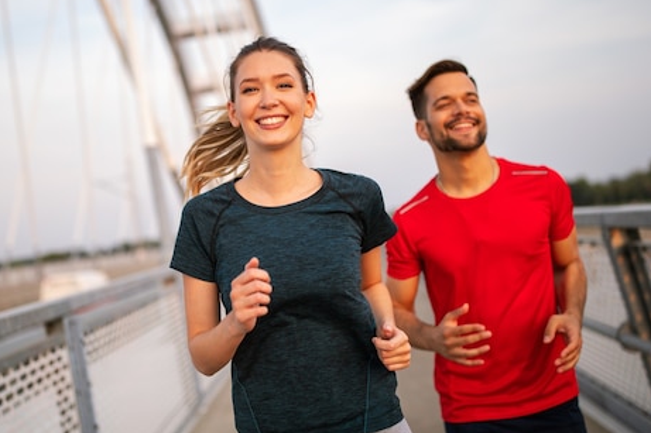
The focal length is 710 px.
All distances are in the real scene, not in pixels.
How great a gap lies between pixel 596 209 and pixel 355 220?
215cm

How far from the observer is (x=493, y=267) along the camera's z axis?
2176 millimetres

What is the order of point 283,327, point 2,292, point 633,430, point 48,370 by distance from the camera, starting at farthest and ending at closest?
point 2,292 → point 633,430 → point 48,370 → point 283,327

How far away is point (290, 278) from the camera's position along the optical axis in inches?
63.3

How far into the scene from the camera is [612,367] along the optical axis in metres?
4.13

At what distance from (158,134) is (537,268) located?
9.54 m

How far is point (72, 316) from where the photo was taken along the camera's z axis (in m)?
3.10

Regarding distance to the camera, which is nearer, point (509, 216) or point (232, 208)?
point (232, 208)

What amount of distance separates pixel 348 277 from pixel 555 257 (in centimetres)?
97

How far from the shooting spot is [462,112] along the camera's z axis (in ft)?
7.50

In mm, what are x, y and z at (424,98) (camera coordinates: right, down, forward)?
(332, -399, 2416)

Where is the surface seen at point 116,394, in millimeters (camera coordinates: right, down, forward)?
(-1061, 903, 3537)

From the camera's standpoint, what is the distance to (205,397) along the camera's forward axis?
5.91 meters

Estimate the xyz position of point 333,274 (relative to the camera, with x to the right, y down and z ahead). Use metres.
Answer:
(0.02, 0.13, 1.64)

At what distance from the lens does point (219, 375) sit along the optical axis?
6653 mm

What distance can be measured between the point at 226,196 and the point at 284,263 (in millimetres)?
240

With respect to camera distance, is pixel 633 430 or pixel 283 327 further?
pixel 633 430

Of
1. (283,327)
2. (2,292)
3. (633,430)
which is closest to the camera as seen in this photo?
(283,327)

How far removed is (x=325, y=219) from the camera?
1702 mm

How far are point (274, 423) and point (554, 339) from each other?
101cm

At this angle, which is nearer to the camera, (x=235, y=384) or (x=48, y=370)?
(x=235, y=384)

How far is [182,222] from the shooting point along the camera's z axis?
171 cm

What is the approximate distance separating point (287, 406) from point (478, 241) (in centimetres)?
87
